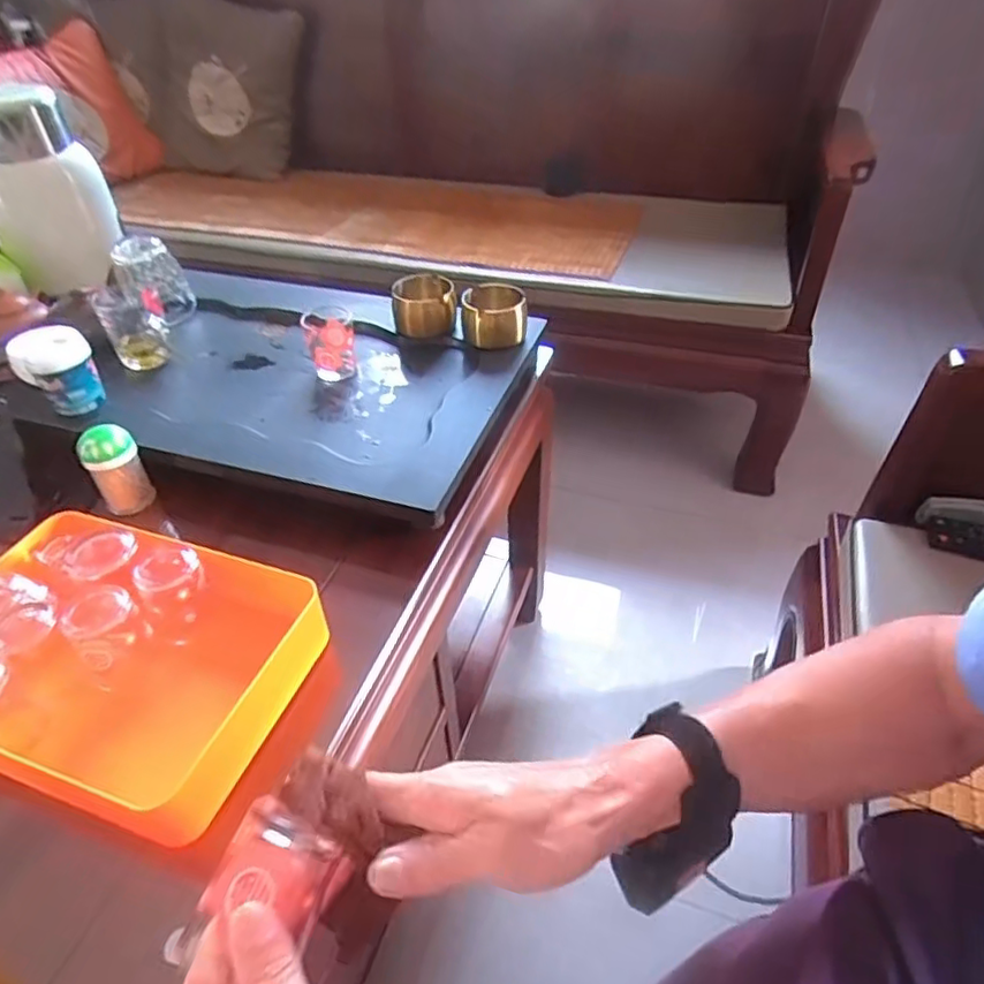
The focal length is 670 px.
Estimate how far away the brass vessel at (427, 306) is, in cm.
82.8
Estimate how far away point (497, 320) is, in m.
0.78
